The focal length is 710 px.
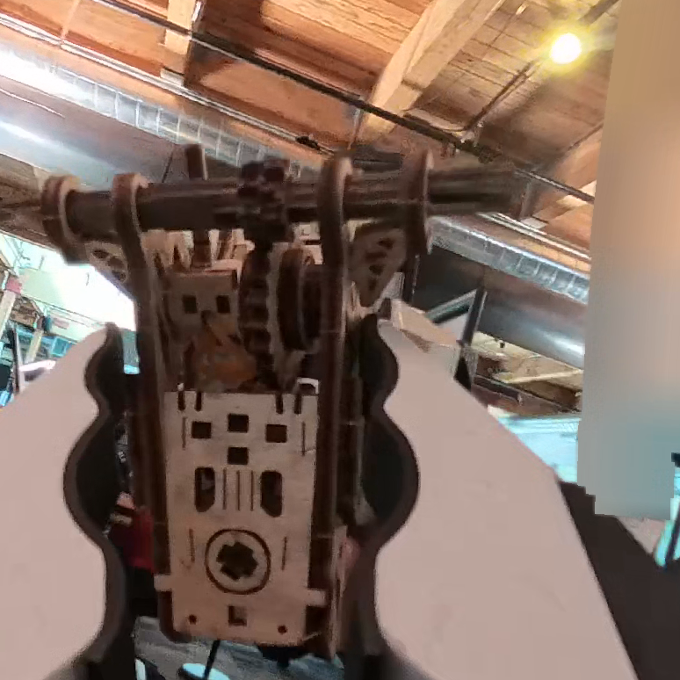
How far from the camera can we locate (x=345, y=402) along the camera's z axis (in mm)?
131

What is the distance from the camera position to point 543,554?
83mm

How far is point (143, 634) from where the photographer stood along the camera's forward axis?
10.635 ft

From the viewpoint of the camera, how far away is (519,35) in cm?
387.3

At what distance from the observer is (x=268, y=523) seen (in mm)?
132
